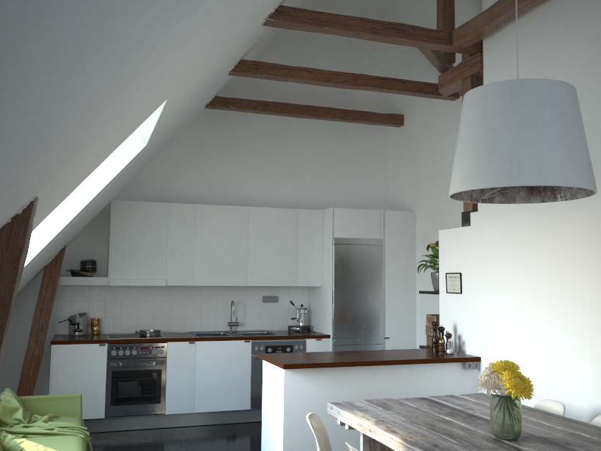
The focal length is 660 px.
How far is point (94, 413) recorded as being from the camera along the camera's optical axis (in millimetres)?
6586

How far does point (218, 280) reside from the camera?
735 cm

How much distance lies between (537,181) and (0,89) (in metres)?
2.24

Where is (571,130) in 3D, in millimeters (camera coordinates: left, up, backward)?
(-1237, 433, -2942)

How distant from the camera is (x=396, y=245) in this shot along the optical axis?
7.74 metres

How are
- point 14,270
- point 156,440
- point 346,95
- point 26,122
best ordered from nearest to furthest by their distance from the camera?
point 26,122 → point 14,270 → point 156,440 → point 346,95

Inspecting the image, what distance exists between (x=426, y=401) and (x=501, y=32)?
2.98m

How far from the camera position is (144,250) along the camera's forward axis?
713 cm

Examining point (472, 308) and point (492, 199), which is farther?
point (472, 308)

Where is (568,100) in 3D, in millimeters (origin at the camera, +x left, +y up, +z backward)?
(-1241, 576, -2984)

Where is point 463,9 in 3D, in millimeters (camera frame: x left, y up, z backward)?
(-1718, 2273, -6807)

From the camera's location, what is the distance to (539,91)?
2947 millimetres

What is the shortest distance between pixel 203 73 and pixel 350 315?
3847 mm

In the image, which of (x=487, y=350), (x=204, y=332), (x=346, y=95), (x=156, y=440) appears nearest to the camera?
(x=487, y=350)

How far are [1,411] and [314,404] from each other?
2225mm

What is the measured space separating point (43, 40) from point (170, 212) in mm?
6016

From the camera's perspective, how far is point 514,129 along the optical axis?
9.60 feet

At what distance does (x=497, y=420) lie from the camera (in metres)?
3.07

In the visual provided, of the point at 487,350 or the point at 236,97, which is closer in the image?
the point at 487,350

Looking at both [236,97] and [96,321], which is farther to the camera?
[236,97]

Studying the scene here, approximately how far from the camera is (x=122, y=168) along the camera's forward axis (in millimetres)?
5161

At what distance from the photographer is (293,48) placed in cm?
832

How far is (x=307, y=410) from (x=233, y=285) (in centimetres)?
272
